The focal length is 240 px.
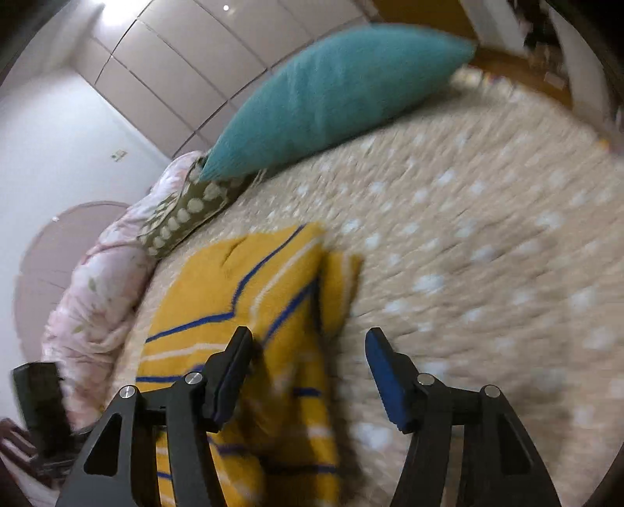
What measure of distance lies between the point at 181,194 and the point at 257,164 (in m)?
0.21

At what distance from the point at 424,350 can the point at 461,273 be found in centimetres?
5.1

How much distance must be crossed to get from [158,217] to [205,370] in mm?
611

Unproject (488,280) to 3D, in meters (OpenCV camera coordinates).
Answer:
(0.103, 0.007, 0.109)

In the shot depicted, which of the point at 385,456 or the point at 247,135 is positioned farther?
the point at 247,135

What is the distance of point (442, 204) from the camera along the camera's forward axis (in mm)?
156

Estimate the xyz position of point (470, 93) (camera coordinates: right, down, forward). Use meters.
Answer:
(0.207, -0.222, 0.189)

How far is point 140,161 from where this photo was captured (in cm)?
166.3

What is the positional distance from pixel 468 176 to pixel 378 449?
199mm

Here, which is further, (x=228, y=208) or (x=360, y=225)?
(x=228, y=208)

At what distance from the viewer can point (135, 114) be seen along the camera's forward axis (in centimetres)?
149.5

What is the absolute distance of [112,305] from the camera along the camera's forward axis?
50.2 centimetres

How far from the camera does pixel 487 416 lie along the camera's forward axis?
4.9 cm

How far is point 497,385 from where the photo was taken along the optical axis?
0.257 ft

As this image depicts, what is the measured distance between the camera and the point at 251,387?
0.342 feet

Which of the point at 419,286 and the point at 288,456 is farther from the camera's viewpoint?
the point at 419,286

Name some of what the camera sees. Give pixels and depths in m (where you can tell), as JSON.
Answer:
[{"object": "pink floral quilt", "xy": [98, 281]}, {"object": "narrow strip", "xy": [341, 289], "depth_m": 0.157}]

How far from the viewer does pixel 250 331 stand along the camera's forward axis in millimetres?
114
